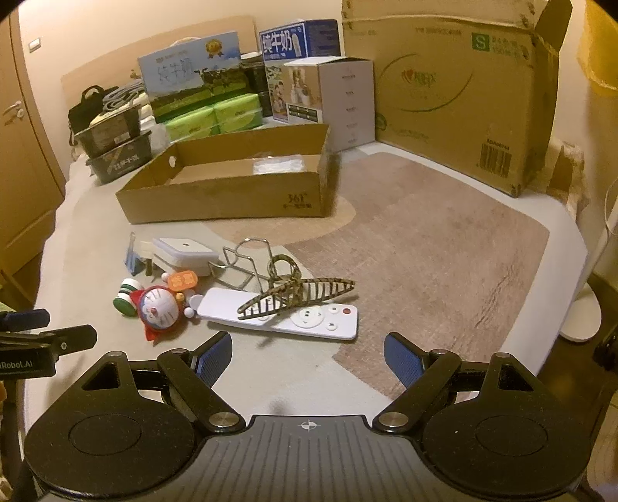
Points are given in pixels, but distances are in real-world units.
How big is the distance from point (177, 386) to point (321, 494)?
0.165ft

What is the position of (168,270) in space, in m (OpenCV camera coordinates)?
(-0.143, 0.003, 0.272)

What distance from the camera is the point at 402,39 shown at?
36.0 cm

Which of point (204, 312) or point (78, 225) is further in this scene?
point (78, 225)

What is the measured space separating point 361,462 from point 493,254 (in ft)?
1.06

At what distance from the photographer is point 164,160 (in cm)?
49.4

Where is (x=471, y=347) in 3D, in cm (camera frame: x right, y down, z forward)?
(14.0, 6.9, 21.3)

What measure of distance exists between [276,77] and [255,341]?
675 mm

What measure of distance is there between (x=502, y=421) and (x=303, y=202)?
333 mm

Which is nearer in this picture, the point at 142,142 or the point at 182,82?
the point at 182,82

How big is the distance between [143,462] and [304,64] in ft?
1.81

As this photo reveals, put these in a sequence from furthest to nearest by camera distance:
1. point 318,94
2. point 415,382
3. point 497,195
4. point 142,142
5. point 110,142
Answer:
point 142,142
point 110,142
point 318,94
point 497,195
point 415,382

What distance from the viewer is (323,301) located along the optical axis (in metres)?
0.26

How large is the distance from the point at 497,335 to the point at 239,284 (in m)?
0.26

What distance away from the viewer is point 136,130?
0.60 metres

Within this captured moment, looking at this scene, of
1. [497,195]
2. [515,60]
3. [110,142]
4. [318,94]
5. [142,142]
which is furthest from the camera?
[142,142]

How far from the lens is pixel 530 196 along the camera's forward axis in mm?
364

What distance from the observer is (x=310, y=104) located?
0.47 metres

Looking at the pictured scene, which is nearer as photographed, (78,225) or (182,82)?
(78,225)

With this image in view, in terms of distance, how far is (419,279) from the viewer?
27.7 cm

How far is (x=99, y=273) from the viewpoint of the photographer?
1.118ft

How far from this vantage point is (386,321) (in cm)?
24.8

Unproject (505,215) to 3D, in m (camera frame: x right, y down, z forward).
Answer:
(0.278, -0.073, 0.337)
